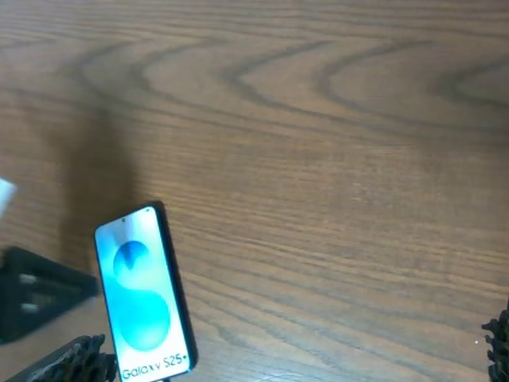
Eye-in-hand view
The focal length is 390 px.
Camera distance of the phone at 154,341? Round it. 14 inches
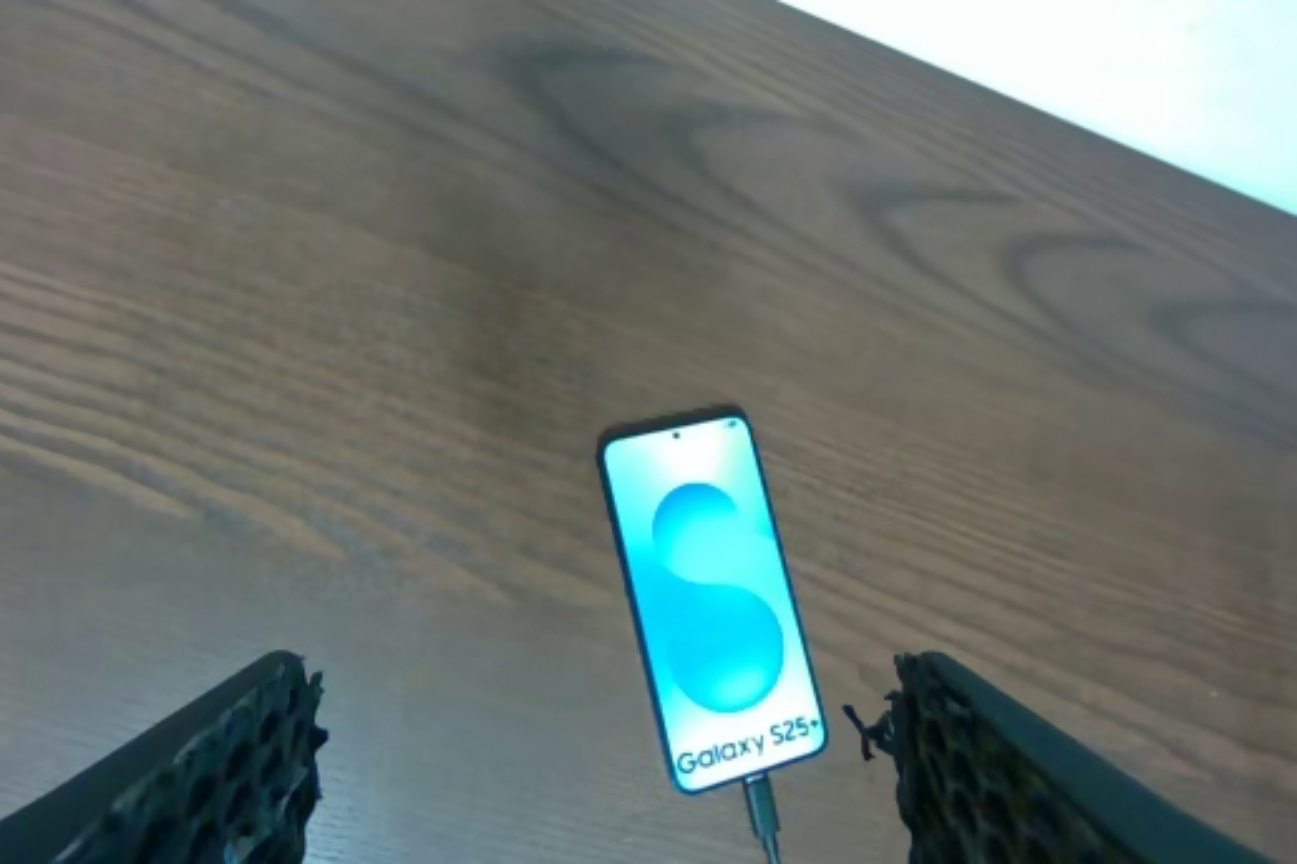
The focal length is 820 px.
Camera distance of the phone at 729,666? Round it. 14 inches
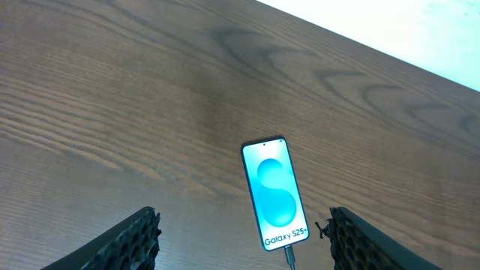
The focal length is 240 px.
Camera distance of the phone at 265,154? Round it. 15 inches
